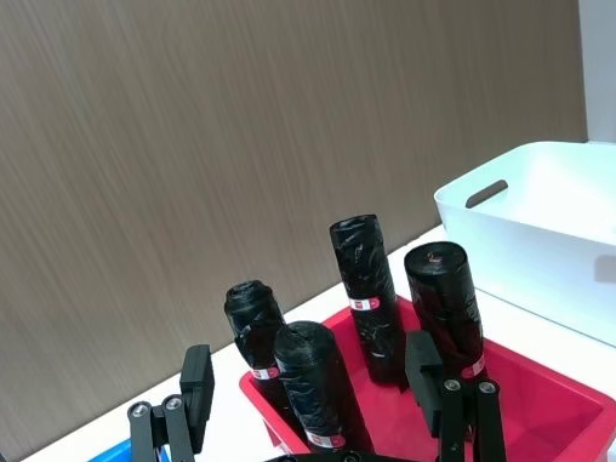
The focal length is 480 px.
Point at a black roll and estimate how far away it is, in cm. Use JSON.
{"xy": [313, 372], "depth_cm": 29.1}
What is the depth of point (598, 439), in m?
0.28
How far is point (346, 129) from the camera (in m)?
0.63
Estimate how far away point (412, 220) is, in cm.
71.3
